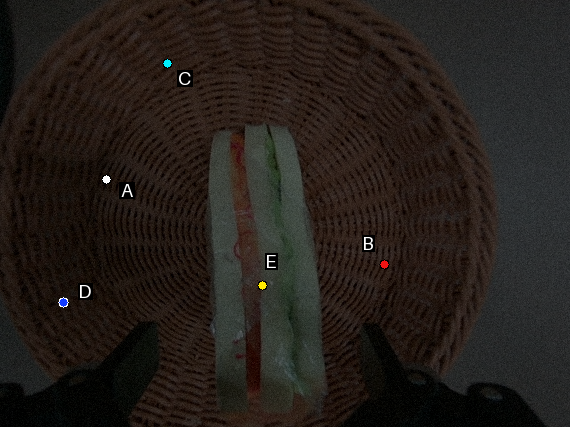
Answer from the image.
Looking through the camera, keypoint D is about 23 centimeters away.
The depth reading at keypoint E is 15 centimeters.
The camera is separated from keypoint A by 24 centimeters.
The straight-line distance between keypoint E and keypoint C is 15 centimeters.
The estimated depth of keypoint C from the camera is 21 centimeters.
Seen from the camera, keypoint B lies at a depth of 24 centimeters.
